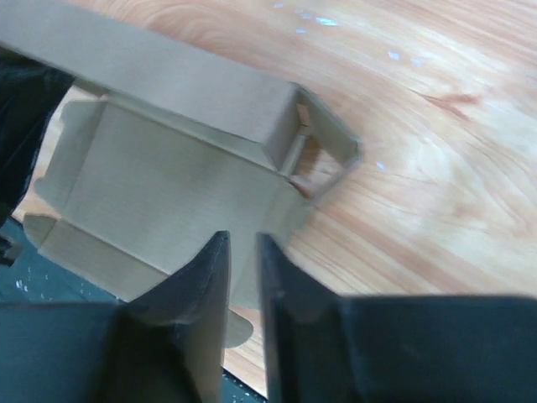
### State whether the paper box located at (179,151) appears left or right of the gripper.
left

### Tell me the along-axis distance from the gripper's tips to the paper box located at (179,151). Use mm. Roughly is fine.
82

